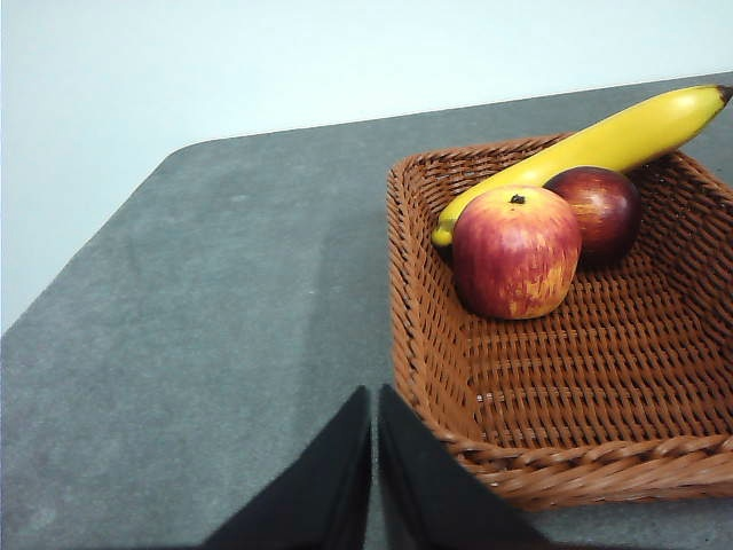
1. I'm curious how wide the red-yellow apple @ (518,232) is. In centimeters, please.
Best guess: 6.6 cm.
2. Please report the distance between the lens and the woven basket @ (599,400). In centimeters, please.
Roughly 24.9 cm.
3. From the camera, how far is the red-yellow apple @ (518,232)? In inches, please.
Its depth is about 10.5 in.
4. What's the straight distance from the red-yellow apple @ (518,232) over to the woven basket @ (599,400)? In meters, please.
Just about 0.090 m.
